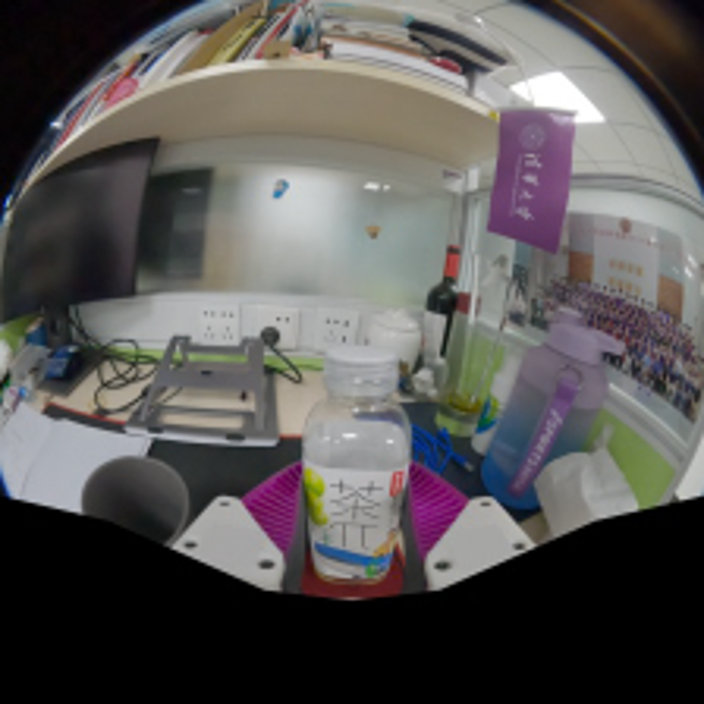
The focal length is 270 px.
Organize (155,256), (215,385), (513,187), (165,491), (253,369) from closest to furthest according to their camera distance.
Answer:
(165,491), (513,187), (215,385), (253,369), (155,256)

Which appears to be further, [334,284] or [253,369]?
[334,284]

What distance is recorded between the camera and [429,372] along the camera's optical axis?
1.359ft

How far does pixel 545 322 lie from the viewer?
12.57 inches

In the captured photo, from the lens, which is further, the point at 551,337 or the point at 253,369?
the point at 253,369

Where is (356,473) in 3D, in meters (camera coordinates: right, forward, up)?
(0.001, 0.103, -0.049)

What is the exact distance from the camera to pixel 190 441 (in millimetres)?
290

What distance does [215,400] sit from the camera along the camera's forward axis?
0.40 metres

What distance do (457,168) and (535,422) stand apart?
0.53 m

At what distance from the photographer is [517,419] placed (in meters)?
0.24

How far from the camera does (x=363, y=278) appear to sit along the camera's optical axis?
1.789 ft

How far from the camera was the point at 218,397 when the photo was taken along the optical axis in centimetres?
40.5

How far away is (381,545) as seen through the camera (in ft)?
0.37

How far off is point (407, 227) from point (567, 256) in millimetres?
338

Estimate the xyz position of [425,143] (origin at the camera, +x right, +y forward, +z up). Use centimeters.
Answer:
(12.8, 37.1, 37.0)

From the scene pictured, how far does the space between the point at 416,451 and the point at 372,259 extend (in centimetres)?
37.4

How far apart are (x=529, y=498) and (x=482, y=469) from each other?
7.8 centimetres

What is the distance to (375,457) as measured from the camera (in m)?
0.10

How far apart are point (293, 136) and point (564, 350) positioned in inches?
21.32

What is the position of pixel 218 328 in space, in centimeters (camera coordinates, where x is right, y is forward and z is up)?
(-25.6, 47.5, 4.2)

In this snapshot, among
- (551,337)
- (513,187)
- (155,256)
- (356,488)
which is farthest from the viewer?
(155,256)

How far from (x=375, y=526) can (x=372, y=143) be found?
1.850 ft

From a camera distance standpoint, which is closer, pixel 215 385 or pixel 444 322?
pixel 215 385
